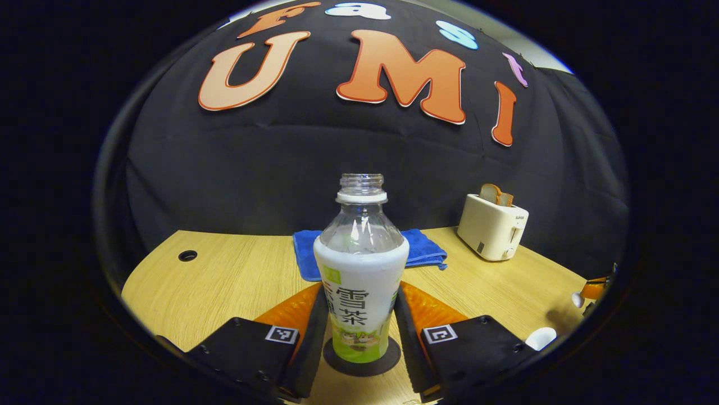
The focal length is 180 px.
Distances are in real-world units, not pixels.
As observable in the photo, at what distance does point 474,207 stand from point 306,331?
0.529m

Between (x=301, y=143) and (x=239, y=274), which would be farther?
(x=301, y=143)

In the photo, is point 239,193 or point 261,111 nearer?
point 261,111

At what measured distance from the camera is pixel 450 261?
0.360 metres

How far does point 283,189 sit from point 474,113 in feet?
1.940

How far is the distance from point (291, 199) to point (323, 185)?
81mm

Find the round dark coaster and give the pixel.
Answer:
(362, 368)

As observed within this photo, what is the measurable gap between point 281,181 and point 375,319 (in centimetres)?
35.5

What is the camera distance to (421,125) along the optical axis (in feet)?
1.275

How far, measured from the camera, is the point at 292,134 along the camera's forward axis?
13.06 inches

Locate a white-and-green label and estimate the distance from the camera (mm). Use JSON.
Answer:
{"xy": [360, 281], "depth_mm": 83}

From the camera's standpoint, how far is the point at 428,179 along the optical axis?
17.79 inches

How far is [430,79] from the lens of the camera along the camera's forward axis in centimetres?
33.3

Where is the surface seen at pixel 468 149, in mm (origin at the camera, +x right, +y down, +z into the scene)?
(321, -185, 438)

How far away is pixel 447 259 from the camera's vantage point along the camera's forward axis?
37.0cm

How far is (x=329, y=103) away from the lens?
1.059 feet

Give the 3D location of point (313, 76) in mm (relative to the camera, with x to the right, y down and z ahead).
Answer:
(-100, -319, 286)

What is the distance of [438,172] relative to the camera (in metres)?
0.450

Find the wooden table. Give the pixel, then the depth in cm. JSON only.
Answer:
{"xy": [224, 281], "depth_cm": 22.3}
